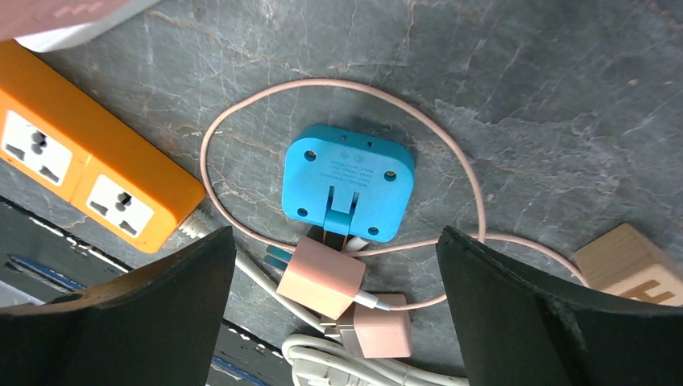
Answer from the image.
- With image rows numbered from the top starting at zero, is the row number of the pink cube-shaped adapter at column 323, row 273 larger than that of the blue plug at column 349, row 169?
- Yes
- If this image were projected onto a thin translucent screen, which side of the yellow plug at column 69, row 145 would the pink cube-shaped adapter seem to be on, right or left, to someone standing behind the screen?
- Left
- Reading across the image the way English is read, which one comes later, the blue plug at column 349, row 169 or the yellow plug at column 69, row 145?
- The blue plug
